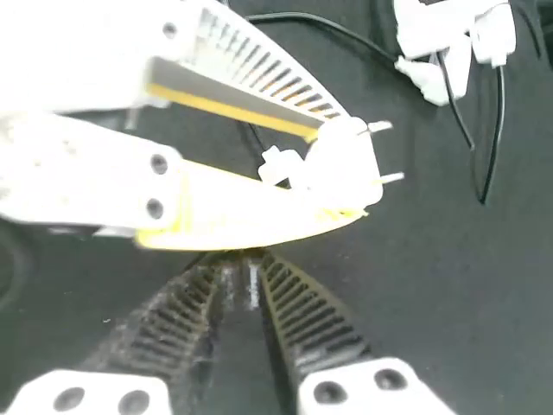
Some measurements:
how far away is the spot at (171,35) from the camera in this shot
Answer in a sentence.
It's 11.1 cm away.
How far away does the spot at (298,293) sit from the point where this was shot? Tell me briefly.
About 10.6 cm.
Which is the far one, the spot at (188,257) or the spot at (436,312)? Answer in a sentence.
It's the spot at (436,312).
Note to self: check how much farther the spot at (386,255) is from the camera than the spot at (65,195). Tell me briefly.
Looks like 24.5 cm.
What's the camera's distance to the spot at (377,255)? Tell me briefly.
Depth: 32.8 cm.
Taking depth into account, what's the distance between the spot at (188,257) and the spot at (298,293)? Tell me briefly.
Roughly 18.0 cm in a straight line.
